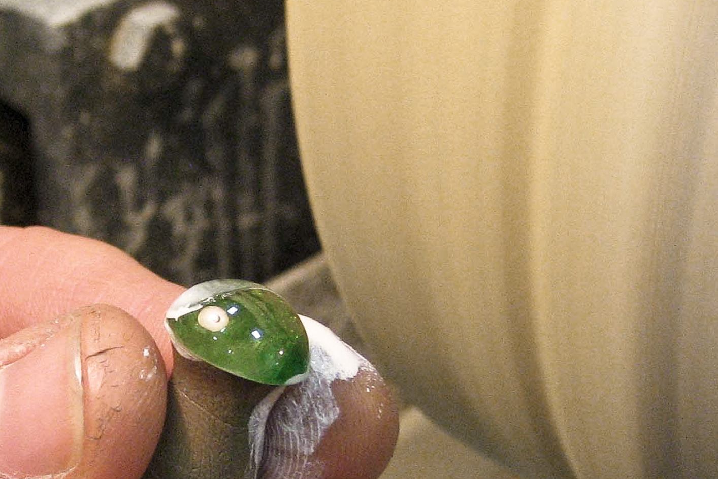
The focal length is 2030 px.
Could you tell me how long the green cabochon gemstone is in the real world? Tell me briefly.

Physically, the green cabochon gemstone is about 13 millimetres in length.

